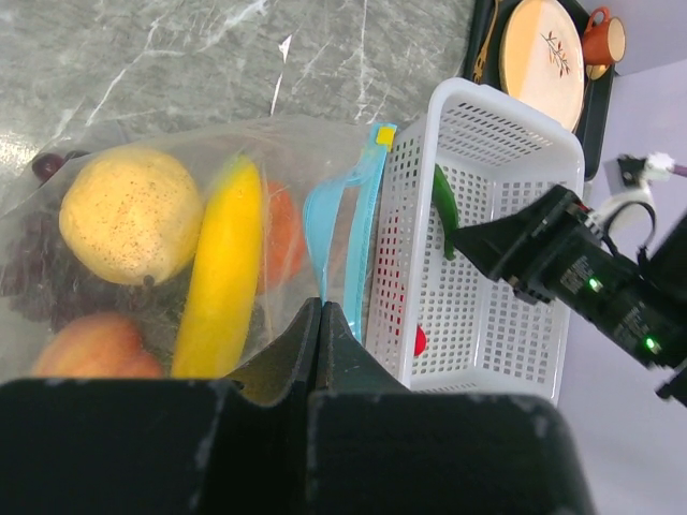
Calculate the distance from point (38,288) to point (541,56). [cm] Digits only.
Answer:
66.5
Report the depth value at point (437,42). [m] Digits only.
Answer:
0.492
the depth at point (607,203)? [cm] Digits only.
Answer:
36.4
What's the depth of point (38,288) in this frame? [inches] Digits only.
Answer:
11.5
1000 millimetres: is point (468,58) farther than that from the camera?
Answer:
no
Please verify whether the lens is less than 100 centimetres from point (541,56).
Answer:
yes
